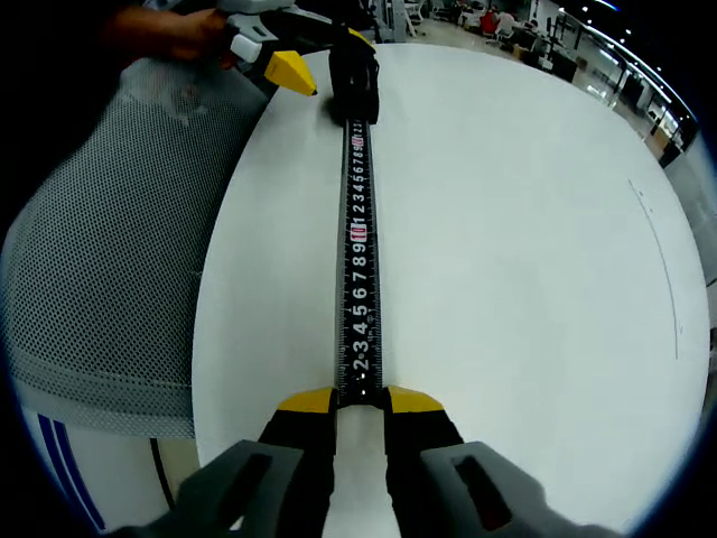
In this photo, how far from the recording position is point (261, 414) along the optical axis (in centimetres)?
12.7

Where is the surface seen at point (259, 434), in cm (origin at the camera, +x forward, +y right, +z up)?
(12.2, -6.9, -10.5)

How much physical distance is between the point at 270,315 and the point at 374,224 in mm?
91

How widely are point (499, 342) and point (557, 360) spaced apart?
56 mm

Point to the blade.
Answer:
[360,248]

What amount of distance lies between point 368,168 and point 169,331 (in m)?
0.207

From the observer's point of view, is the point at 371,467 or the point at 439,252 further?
the point at 439,252

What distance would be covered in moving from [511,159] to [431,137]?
85mm

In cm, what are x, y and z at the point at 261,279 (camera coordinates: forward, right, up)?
(15.9, -7.3, -0.2)

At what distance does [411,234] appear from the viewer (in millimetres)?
160

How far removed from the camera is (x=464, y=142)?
0.192 metres

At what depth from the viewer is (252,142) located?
0.223 metres

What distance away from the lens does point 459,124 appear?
0.669ft

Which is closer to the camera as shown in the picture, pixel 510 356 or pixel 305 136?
pixel 510 356

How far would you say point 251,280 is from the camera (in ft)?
0.523

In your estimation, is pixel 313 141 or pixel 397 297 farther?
pixel 313 141

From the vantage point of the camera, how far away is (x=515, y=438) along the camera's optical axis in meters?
0.105

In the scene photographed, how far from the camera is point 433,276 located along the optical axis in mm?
149
